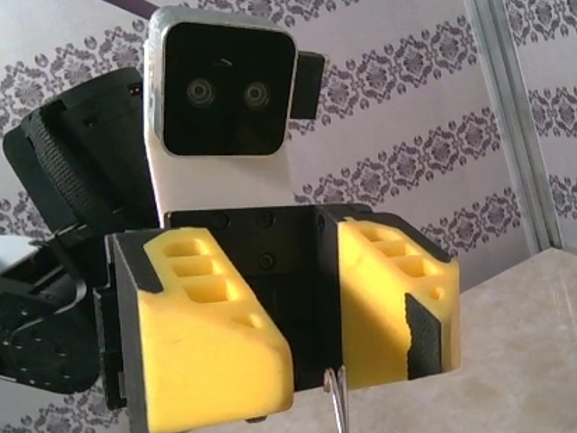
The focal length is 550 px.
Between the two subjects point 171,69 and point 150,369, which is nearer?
point 150,369

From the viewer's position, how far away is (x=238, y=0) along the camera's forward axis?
72.7 cm

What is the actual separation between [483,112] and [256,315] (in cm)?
78.1

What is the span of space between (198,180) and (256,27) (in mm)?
54

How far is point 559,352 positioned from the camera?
1.921ft

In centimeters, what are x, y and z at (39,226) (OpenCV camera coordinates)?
(-30.9, 1.4, 72.0)

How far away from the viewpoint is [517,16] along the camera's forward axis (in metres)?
0.75

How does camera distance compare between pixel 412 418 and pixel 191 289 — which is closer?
pixel 191 289

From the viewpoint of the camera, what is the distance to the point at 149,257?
14.6 centimetres

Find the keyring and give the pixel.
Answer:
[338, 402]

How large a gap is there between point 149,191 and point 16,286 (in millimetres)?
97

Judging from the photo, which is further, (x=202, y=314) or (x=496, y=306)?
(x=496, y=306)

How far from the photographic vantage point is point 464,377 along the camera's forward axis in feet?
2.01

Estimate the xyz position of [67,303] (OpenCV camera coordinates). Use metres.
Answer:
(-0.107, 0.043, 0.275)

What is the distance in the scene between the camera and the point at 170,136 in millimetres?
184

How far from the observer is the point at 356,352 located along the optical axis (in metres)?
0.17

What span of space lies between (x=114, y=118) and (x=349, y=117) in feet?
1.86

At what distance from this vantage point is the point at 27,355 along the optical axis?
27.9cm
